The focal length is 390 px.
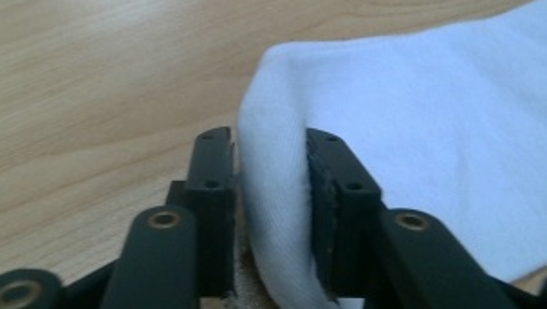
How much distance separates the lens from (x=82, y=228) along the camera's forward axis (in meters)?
0.105

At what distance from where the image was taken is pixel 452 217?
0.105 m

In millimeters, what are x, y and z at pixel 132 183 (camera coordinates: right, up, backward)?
(-42, -9, -112)

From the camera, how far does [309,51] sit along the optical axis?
0.124 m

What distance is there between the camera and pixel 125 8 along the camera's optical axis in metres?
0.144

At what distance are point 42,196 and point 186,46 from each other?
0.227 ft

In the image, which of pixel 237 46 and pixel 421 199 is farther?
pixel 237 46

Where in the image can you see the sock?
(435, 145)

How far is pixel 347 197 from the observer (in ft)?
0.249

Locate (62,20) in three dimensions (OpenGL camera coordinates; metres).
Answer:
(-0.077, 0.049, -0.138)

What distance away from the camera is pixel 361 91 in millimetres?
123

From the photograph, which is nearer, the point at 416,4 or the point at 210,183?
the point at 210,183

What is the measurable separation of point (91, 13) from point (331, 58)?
0.292 feet

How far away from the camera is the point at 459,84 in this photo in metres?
0.135

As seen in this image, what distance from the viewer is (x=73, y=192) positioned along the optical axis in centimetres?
10.9

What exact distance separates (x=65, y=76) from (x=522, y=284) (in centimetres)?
14.7

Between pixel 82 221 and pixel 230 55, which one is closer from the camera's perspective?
pixel 82 221

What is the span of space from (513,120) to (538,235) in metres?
0.041
